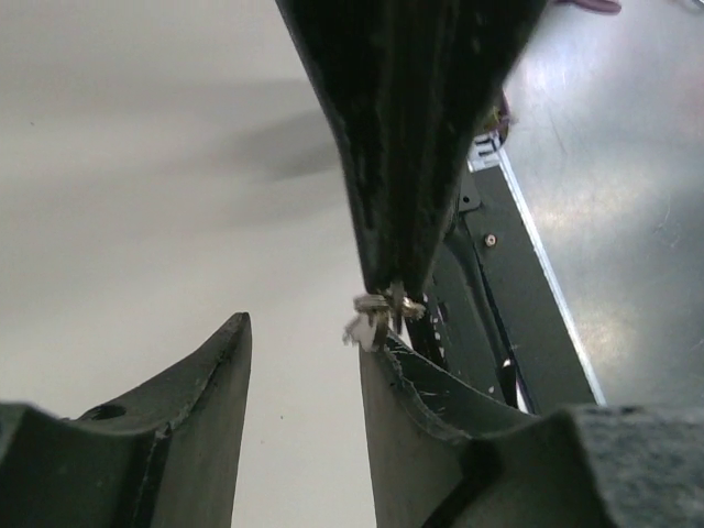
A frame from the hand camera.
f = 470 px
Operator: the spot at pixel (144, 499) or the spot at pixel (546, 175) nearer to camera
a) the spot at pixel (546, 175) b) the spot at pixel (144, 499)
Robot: b
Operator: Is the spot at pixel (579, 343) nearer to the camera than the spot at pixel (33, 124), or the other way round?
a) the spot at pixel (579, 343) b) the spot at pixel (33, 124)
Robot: b
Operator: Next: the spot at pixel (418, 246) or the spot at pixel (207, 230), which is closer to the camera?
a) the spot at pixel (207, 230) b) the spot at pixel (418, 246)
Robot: b
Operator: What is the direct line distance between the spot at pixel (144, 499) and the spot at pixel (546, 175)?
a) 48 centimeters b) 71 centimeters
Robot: a
